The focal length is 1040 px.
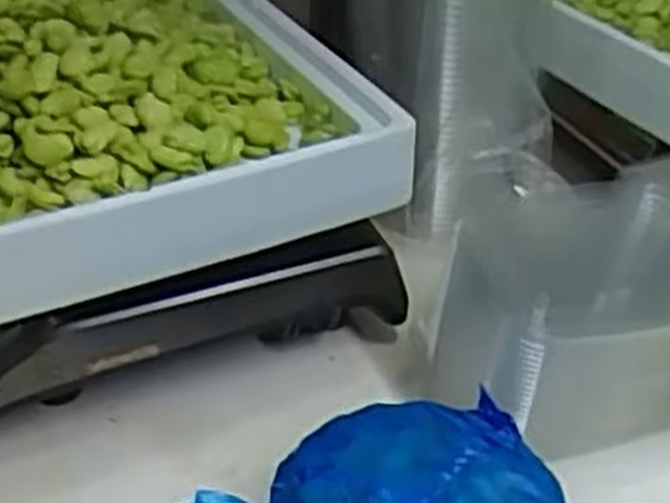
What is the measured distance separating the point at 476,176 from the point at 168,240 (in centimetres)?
30.7

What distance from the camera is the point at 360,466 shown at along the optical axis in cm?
55.1

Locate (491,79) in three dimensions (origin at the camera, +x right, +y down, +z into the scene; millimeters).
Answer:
(116, -128, 770)

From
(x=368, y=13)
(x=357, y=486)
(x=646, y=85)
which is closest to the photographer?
(x=357, y=486)

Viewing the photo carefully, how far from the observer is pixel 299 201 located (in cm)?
61.4

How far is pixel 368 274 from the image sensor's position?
27.67 inches

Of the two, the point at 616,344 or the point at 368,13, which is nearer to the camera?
the point at 616,344

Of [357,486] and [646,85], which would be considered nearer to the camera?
[357,486]

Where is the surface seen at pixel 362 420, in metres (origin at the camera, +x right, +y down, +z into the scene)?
(0.016, 0.095, 0.590)

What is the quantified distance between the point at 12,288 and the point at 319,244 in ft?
0.65

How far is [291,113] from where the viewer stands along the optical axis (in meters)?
0.71

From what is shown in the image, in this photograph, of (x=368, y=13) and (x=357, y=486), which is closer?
(x=357, y=486)

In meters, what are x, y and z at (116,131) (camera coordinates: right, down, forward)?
(-0.134, -0.074, 0.629)

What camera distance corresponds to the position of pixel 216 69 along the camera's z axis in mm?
701

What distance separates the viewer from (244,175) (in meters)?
0.59

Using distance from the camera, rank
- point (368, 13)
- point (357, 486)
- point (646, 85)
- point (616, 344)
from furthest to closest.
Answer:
point (368, 13) → point (646, 85) → point (616, 344) → point (357, 486)

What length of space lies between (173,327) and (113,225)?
12.7 centimetres

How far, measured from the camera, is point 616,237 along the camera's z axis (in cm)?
65.4

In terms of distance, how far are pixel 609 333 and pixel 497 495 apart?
12.5 centimetres

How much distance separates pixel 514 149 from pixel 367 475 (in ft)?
1.08

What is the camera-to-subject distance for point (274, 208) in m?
0.60

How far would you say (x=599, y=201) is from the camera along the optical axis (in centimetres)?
70.0

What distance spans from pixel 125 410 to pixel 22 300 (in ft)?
0.54
